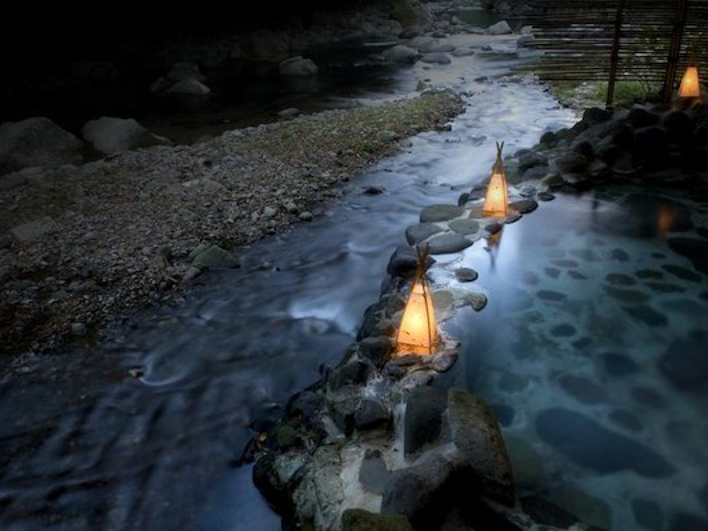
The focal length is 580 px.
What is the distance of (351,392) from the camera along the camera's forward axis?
478 centimetres

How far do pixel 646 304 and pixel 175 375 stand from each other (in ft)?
15.6

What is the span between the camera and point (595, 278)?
20.9 feet

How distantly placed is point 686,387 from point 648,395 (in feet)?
1.15

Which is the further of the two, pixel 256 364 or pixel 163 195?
pixel 163 195

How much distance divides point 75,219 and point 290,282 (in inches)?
145

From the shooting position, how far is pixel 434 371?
4942 mm

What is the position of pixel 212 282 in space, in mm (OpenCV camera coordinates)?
(-1774, 209, 7351)

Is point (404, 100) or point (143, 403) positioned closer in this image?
point (143, 403)

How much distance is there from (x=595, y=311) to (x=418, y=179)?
215 inches

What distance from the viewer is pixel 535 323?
18.6ft

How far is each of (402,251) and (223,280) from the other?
90.6 inches

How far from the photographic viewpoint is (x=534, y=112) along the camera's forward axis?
1428 cm

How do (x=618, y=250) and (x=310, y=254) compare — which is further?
(x=310, y=254)

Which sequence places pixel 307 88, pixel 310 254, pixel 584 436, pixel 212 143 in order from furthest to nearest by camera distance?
1. pixel 307 88
2. pixel 212 143
3. pixel 310 254
4. pixel 584 436

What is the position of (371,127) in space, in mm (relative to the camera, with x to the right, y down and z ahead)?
(388, -3075, 13004)

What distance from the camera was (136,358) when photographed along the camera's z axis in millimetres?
5992

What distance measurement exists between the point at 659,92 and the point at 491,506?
372 inches

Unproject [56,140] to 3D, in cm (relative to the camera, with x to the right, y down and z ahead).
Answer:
(-610, -256, 1205)

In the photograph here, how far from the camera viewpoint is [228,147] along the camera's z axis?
11675 millimetres

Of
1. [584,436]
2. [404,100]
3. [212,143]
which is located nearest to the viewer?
[584,436]

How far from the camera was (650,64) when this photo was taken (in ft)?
36.7

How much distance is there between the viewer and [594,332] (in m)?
5.47
